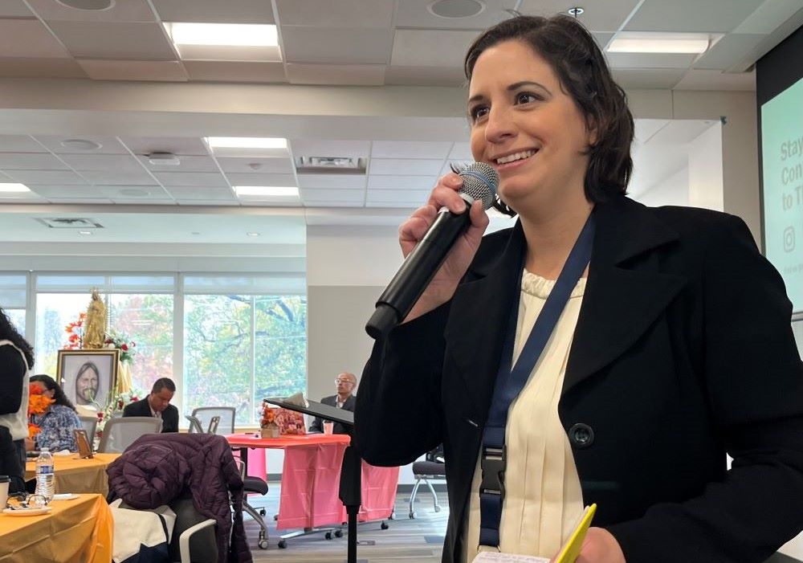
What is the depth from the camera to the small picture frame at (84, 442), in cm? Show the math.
Opposite edges: (79, 429), (87, 458)
Real span parallel to the image plane: about 22.0 cm
Apparent span = sqrt((87 - 79)^2 + (458 - 429)^2) = 30 px
Focal length: about 830 px
Depth = focal length * real span / apparent span = 830 * 22.0 / 30 = 608.7 cm
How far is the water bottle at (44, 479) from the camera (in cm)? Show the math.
Opposite edges: (46, 448), (45, 501)
Real span parallel to the image plane: about 22.0 cm
Apparent span = sqrt((46 - 45)^2 + (501 - 448)^2) = 53 px
Depth = focal length * real span / apparent span = 830 * 22.0 / 53 = 344.5 cm
